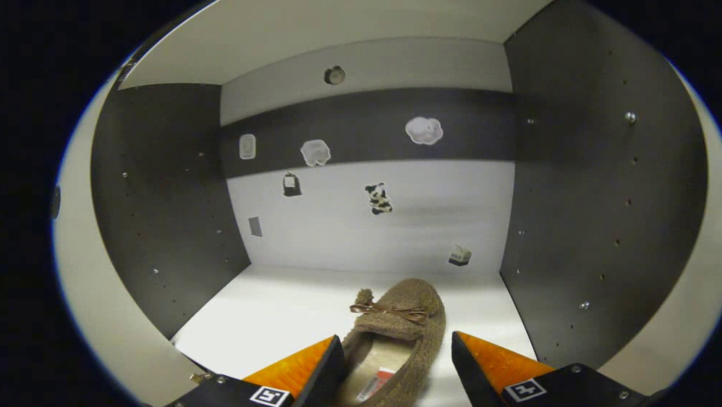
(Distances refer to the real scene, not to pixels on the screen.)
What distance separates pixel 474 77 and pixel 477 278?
1.184 feet

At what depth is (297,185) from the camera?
0.367 m

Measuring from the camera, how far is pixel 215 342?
0.769ft

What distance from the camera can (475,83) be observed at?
244 millimetres

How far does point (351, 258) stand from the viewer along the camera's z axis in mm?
399

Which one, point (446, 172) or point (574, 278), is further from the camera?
point (446, 172)

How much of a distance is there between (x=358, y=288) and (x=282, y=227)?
18.5 centimetres

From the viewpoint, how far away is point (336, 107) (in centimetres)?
30.6

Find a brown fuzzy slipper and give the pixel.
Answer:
(391, 358)

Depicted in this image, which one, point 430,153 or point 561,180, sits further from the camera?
point 430,153

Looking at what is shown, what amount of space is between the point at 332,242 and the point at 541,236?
1.053ft

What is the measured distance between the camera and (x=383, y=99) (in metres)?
0.287

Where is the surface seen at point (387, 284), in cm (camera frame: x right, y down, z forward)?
(4.2, 15.2, 36.3)

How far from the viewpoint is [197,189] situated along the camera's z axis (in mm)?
324

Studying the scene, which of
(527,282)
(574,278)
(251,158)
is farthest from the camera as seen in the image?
(251,158)

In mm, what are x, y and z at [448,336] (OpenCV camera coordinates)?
(103, 184, 225)

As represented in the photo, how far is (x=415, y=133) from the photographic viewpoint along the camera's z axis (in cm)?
29.6

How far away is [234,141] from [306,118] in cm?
15.4
